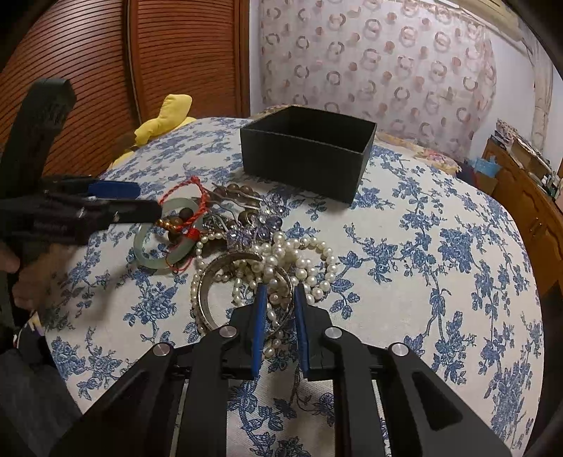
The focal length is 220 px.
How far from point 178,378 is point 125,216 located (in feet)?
0.369

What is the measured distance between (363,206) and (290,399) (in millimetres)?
182

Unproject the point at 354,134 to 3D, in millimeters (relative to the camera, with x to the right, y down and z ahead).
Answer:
(101, -141, 260)

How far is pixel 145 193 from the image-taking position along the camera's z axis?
8.97 inches

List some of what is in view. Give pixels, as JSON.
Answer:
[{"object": "silver bangle", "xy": [203, 291]}]

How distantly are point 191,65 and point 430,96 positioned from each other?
187.7cm

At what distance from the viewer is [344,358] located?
0.207 feet

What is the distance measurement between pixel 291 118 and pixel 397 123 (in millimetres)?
1923

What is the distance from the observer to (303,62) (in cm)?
157.9

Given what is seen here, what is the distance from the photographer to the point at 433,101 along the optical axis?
1.275 m

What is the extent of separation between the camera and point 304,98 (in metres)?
1.854

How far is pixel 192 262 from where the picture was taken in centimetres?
16.0

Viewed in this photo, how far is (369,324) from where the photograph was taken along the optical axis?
126 mm

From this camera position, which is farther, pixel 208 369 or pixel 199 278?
pixel 199 278

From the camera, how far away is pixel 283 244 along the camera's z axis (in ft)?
0.524

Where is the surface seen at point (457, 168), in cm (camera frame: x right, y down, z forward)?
(105.7, -41.2, 92.3)

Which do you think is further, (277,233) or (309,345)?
(277,233)

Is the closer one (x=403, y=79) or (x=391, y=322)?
(x=391, y=322)
